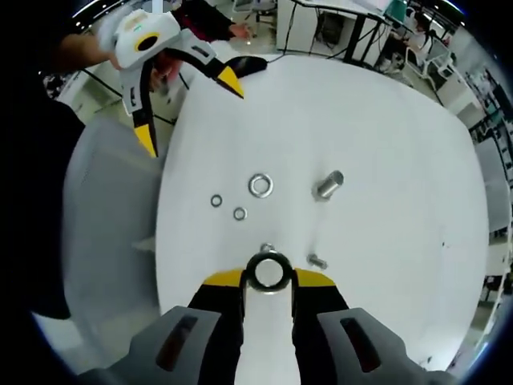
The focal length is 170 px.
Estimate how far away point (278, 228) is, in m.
0.23
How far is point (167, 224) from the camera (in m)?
0.24
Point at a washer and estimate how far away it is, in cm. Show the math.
Location: (259, 176)
Edge pixels: (248, 186), (272, 186)
Size in pixels = 272 - 248 = 24 px
Real size ≈ 3.5 cm
Depth = focal length × real size / size in pixels = 170 × 3.5 / 24 = 24.8 cm
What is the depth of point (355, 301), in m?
0.20
